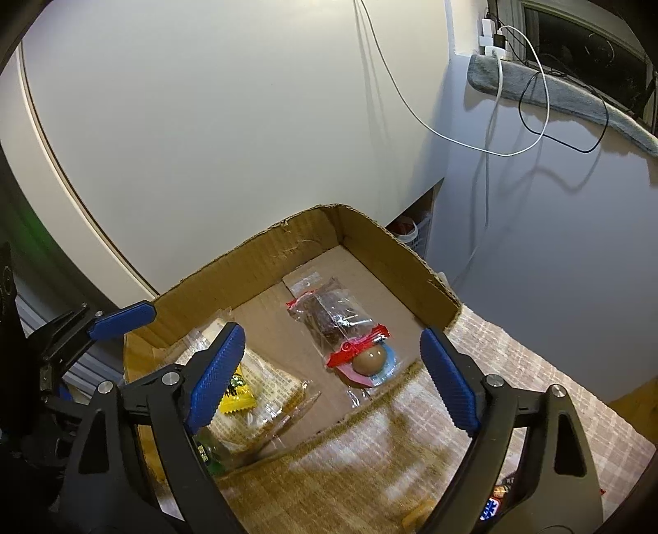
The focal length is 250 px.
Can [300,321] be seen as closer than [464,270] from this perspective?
Yes

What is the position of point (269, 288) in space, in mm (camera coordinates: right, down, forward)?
(-64, 31, 264)

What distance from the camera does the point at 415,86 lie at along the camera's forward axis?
0.334 meters

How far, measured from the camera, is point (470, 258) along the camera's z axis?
2.165 feet

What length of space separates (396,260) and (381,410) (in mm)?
124

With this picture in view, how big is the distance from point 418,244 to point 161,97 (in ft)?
2.295

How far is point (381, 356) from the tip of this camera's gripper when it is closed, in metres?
0.075

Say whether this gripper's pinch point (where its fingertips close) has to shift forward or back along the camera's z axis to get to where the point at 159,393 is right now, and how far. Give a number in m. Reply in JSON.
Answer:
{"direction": "back", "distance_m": 0.071}

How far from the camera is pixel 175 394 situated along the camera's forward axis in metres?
0.061

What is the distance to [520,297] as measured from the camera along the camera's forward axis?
1.853 ft

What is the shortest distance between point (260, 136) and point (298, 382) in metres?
0.227

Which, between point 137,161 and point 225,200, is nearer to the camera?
point 137,161

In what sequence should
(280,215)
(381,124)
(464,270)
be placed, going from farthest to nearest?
(464,270) > (381,124) > (280,215)

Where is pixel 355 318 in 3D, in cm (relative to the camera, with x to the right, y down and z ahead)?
(1.9, 4.6, 19.3)

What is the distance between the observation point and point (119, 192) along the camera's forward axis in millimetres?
155

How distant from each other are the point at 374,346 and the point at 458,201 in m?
0.549

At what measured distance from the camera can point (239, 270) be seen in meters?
0.237

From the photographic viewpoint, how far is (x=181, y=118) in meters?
0.165

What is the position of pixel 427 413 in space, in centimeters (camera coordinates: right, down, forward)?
(7.6, 12.0, 16.1)

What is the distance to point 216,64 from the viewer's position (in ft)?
0.512

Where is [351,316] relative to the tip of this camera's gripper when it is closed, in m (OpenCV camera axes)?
(0.016, 0.008, 0.065)

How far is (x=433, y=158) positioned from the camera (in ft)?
1.607

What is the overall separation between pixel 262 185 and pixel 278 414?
22.3 centimetres

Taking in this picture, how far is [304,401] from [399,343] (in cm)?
9.2

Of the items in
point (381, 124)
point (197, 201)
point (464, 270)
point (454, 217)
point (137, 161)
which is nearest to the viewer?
point (137, 161)

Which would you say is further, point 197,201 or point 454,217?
point 454,217

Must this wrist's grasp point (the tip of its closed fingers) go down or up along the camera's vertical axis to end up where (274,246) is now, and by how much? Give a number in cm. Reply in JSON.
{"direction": "up", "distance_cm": 5.0}
